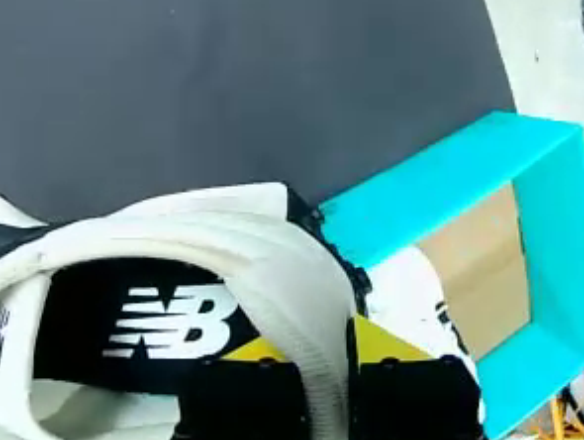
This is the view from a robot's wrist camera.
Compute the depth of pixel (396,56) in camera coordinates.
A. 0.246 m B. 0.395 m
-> B
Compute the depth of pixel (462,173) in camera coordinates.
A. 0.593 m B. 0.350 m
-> B
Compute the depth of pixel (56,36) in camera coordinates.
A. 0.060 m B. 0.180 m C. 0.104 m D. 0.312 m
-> D
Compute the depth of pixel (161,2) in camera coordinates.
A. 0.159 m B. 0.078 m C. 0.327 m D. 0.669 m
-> C
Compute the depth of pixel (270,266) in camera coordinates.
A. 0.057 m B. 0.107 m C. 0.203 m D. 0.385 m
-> B
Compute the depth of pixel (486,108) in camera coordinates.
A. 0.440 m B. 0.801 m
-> A
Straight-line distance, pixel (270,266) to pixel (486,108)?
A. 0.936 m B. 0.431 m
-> B
